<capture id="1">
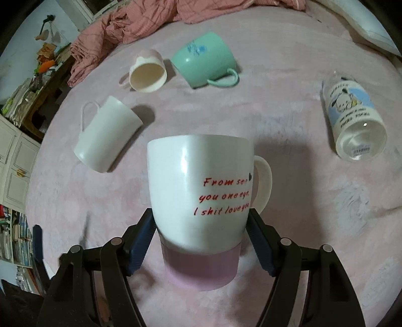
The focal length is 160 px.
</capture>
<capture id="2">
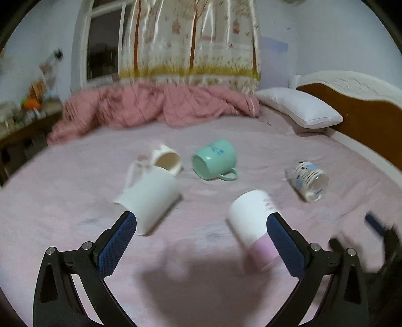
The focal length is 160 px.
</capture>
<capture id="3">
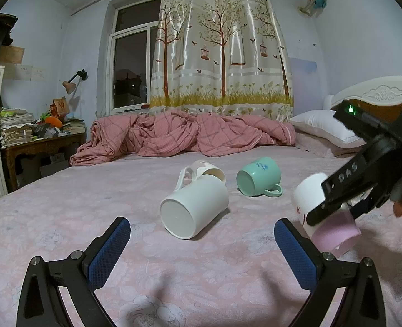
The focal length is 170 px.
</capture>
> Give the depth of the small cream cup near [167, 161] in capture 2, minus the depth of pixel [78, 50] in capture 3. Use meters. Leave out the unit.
-0.842
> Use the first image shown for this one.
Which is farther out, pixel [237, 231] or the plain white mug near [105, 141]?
plain white mug near [105, 141]
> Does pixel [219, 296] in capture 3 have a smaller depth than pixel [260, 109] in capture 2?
yes
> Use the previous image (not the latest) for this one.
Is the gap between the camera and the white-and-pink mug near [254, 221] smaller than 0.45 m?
yes
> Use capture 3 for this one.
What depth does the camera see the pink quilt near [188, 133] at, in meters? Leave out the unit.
1.050
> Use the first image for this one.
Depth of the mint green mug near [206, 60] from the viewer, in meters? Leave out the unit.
0.198
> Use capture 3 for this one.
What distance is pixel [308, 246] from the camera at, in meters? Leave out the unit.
0.068
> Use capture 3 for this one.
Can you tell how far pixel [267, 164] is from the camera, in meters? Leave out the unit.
0.408
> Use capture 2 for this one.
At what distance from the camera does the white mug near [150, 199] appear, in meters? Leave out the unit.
0.235
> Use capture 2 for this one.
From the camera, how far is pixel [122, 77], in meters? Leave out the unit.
1.003
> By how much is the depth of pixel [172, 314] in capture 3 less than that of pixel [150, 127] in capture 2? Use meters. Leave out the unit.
0.732
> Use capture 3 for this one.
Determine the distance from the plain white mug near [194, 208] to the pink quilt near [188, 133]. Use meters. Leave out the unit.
0.850
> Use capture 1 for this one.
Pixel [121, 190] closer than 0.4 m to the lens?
yes
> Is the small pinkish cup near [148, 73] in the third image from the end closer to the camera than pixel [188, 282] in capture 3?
no
